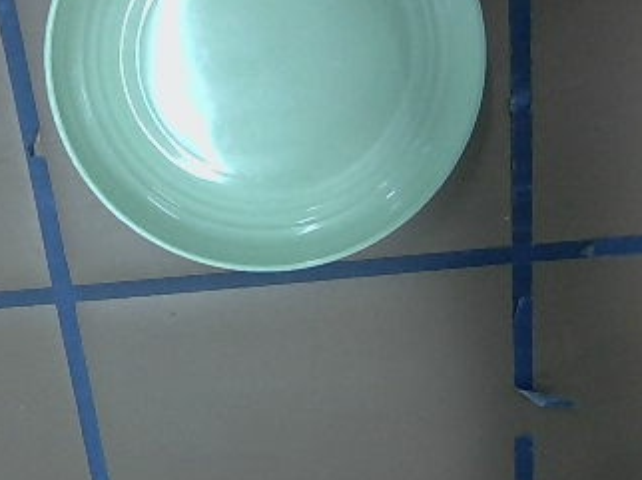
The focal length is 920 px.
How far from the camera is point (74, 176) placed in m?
0.46

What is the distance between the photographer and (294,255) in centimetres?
46.7

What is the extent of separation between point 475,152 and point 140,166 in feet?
0.54

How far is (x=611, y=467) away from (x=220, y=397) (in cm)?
22.1

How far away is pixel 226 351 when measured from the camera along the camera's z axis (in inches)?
19.79

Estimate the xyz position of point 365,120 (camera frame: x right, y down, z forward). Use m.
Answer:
(0.021, -0.058, 0.447)

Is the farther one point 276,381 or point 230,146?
point 276,381

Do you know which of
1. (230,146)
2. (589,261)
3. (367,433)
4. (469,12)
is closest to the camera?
(469,12)

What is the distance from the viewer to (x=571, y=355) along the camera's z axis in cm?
51.2

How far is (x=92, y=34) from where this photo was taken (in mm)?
418

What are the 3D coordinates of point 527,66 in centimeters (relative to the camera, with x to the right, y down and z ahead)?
(9.7, -8.2, 44.4)

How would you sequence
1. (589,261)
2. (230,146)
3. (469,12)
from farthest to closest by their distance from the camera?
(589,261), (230,146), (469,12)

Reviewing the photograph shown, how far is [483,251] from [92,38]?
223 millimetres

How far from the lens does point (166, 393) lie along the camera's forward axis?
0.51 meters

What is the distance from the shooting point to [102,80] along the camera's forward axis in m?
0.43

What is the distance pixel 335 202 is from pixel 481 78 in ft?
0.30

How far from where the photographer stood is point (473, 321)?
501mm

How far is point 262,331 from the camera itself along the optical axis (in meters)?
0.50

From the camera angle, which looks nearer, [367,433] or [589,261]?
[589,261]

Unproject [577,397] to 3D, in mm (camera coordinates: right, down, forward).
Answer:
(137, 85, 523)

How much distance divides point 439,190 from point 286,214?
0.253 ft

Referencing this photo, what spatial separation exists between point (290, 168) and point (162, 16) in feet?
0.32
